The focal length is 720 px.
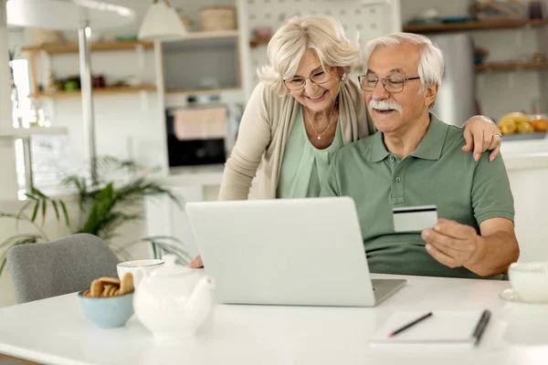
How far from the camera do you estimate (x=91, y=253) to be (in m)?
1.98

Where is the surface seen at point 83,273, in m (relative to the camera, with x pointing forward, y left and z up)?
(1.94, 0.52, -0.25)

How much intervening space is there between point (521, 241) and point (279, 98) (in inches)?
53.3

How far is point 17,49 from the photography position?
10.7 feet

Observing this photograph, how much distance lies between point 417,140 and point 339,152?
9.2 inches

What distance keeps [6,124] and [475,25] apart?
16.9 feet

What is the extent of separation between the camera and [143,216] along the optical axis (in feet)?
12.5

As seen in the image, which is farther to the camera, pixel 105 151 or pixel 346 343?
pixel 105 151

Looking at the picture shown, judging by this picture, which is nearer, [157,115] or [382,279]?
[382,279]

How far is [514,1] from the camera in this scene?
7.00m

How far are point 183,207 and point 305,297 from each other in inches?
103

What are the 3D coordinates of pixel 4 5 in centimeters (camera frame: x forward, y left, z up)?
(308, 116, 76)

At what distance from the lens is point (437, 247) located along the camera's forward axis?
144 cm

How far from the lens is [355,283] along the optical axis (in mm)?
1371

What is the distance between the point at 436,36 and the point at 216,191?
12.3 feet

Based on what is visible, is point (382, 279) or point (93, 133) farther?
point (93, 133)

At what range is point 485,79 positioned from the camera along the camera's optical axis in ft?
24.0

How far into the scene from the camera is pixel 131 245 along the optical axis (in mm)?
3795

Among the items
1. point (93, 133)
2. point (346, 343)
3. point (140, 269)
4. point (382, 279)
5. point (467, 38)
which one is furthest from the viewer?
point (467, 38)

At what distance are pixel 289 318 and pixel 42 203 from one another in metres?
1.98

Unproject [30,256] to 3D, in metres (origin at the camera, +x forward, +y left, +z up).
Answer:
(1.82, 0.62, -0.19)

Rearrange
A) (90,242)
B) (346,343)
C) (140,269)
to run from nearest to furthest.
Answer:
1. (346,343)
2. (140,269)
3. (90,242)

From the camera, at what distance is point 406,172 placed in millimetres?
1975
